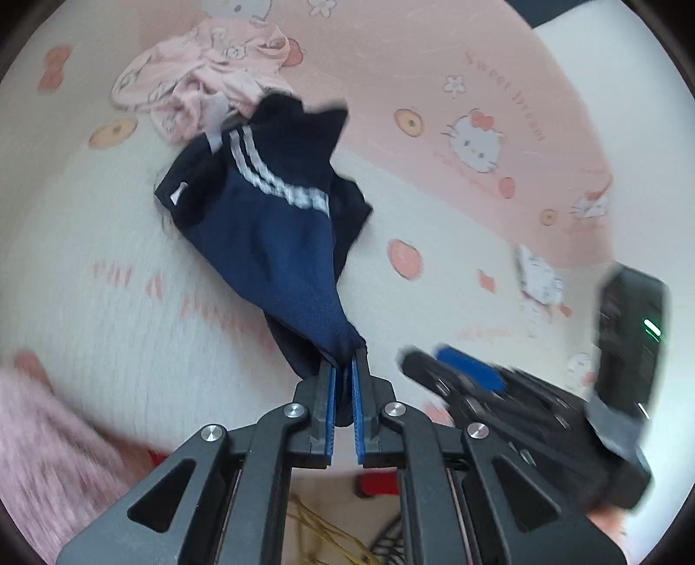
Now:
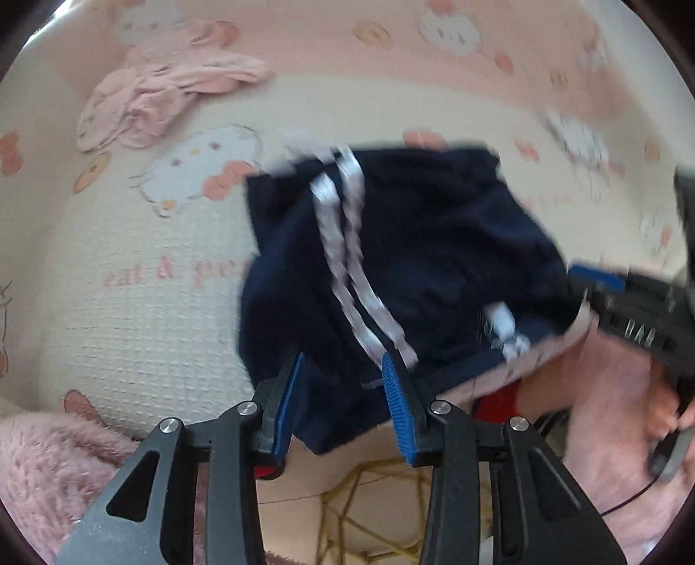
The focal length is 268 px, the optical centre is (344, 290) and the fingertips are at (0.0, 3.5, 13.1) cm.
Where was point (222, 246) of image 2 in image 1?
[211, 290]
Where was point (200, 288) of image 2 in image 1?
[183, 321]
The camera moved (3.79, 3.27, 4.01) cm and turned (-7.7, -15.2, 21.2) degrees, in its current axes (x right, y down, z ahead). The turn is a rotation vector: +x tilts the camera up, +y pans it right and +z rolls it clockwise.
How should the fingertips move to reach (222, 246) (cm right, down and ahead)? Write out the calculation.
Match in image 1: (211, 290)
Lens distortion: small
With the camera's turn undone = (211, 290) rotated by (7.7, 15.2, -21.2) degrees = (291, 288)
Shift in x = 291 - 222 = 69 px
Pixels from centre = 291 - 344 = -53 px
Depth = (focal length * move right - pixels from centre * move ahead) / shift = (268 * 3.79 - (-53) * 4.01) / 69 = (1015.72 - (-212.53)) / 69 = 1228.25 / 69 = 17.8 cm
Right of the camera ~ -8.8 cm
Down from the camera ~ -3.2 cm
From the fingertips = (right, down, depth) - fingertips = (-8.8, -3.2, 17.8) - (0.0, 3.5, 13.1) = (-8.8, -6.7, 4.7) cm
Between the fingers? no
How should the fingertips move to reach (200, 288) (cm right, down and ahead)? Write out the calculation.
Match in image 1: (183, 321)
Lens distortion: significant, but it mostly cancels in the depth
With the camera's turn undone = (183, 321) rotated by (7.7, 15.2, -21.2) degrees = (281, 321)
Shift in x = 281 - 200 = 81 px
Pixels from centre = 281 - 344 = -63 px
Depth = (focal length * move right - pixels from centre * move ahead) / shift = (268 * 3.79 - (-63) * 4.01) / 81 = (1015.72 - (-252.63)) / 81 = 1268.35 / 81 = 15.7 cm
Right of the camera ~ -9.4 cm
Down from the camera ~ -0.1 cm
From the fingertips = (right, down, depth) - fingertips = (-9.4, -0.1, 15.7) - (0.0, 3.5, 13.1) = (-9.4, -3.6, 2.6) cm
Between the fingers? no
